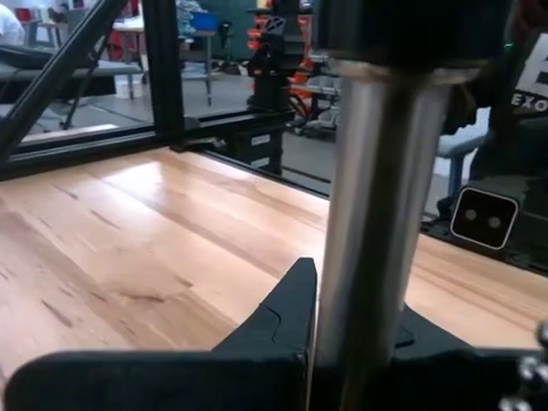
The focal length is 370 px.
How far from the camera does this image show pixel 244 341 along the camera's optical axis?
5.9cm

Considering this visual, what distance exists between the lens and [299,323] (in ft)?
0.21

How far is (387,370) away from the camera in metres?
0.05

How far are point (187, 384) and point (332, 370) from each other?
0.03 metres

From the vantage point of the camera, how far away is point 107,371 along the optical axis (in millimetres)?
37

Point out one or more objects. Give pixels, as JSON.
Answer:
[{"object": "stem", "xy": [378, 217]}]

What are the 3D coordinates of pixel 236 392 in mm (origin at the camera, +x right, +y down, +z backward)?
(-4, 19, -37)

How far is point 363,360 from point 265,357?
0.03 m

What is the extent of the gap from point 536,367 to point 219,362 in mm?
30

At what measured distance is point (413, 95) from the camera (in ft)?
0.14

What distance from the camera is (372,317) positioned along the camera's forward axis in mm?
53

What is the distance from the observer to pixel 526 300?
22.9cm

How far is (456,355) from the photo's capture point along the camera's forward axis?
0.116ft

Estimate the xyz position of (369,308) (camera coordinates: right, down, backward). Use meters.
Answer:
(0.014, 0.015, -0.052)

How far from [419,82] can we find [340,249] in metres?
0.02
